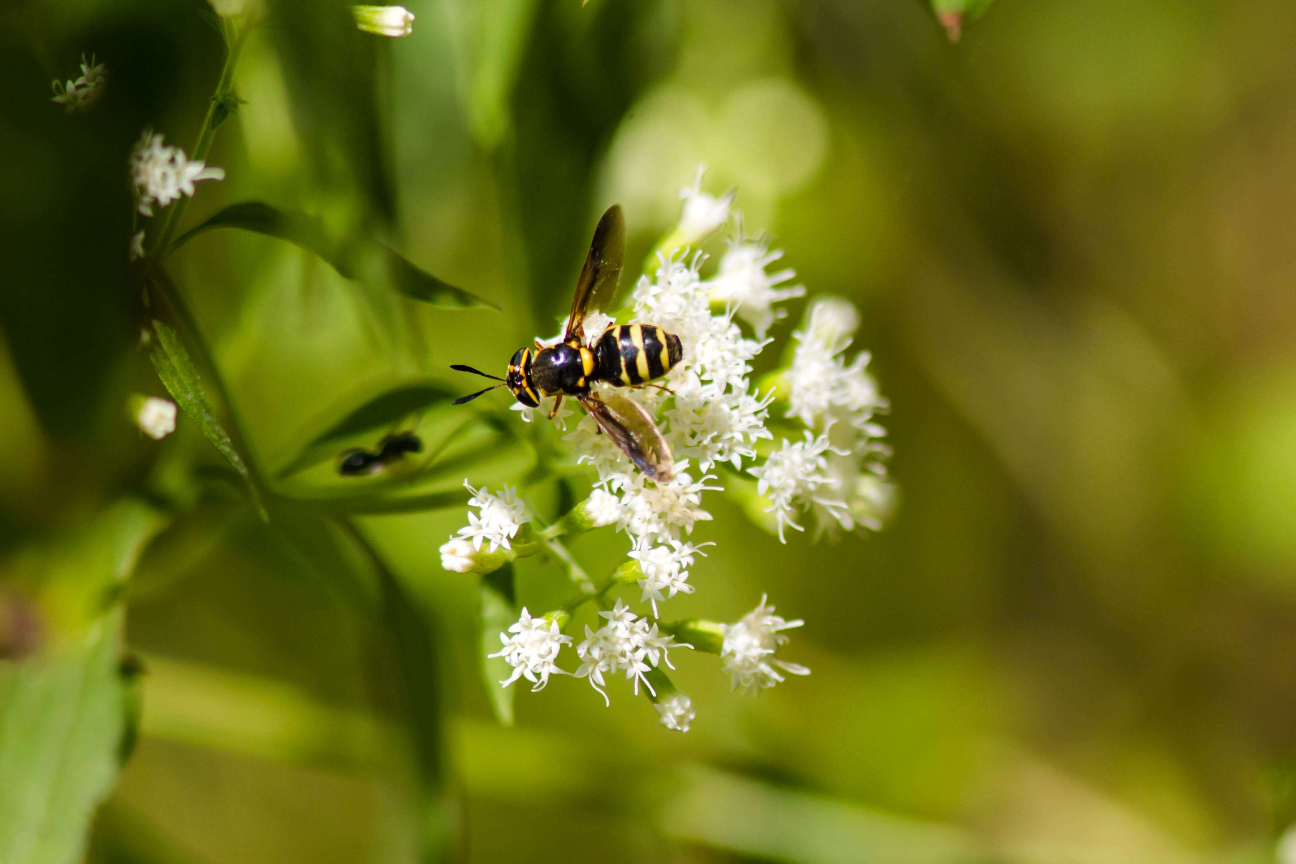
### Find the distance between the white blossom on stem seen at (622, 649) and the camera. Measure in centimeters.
9.8 cm

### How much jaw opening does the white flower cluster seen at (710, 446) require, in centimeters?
3.8 cm

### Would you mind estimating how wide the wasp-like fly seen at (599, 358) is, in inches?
0.8 in

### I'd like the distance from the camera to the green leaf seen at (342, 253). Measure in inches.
4.1 in

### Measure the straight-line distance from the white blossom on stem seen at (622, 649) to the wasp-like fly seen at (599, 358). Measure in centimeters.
2.3 cm

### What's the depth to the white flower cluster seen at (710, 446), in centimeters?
10.1 cm

